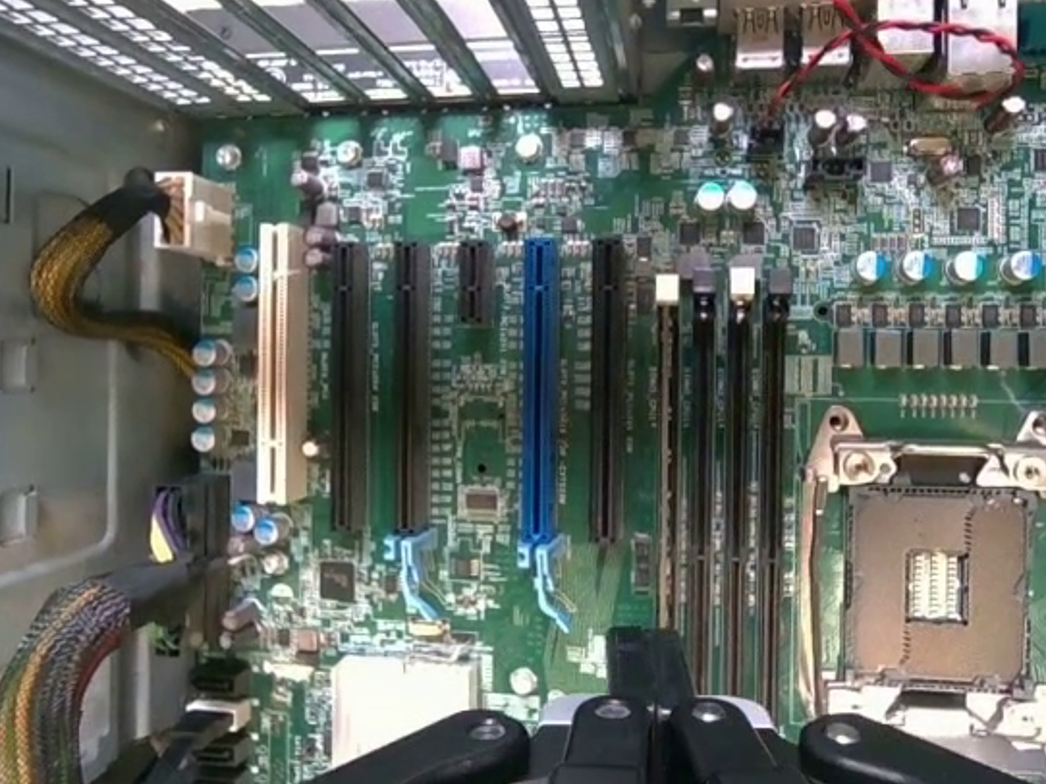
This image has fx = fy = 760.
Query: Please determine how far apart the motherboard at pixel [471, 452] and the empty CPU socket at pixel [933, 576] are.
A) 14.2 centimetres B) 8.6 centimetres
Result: A
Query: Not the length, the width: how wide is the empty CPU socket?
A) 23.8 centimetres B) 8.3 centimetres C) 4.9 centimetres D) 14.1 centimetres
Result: C
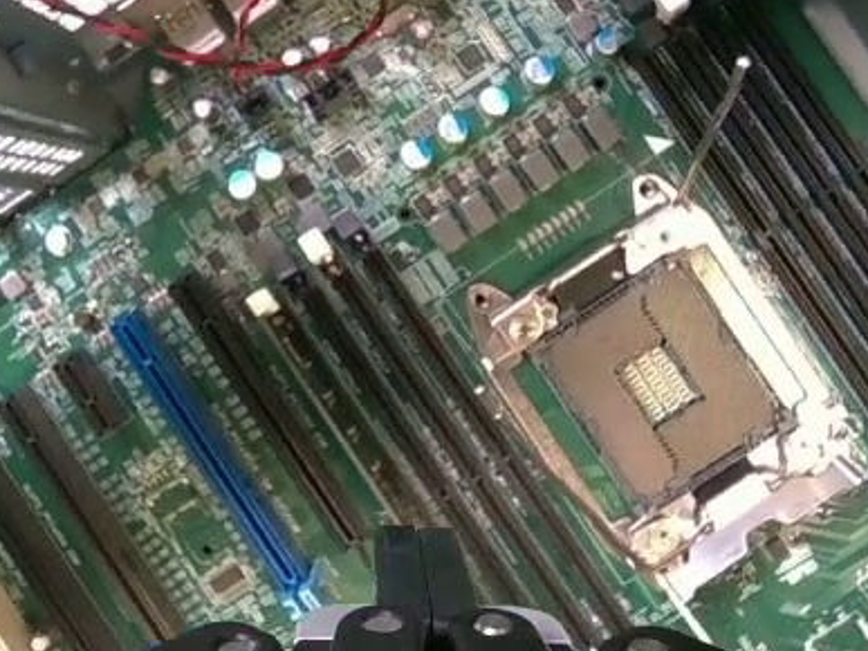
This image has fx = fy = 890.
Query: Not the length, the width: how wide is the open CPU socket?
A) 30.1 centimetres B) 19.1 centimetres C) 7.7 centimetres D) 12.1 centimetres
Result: C
